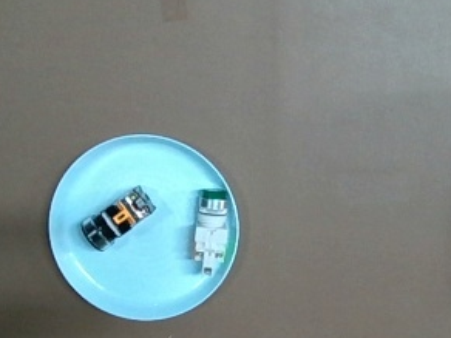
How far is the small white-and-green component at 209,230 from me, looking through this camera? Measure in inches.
Roughly 22.3 in from the viewpoint.
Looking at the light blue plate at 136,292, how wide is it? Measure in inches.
It's about 7.4 in across.
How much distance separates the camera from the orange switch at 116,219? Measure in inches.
Somewhere near 22.2 in.
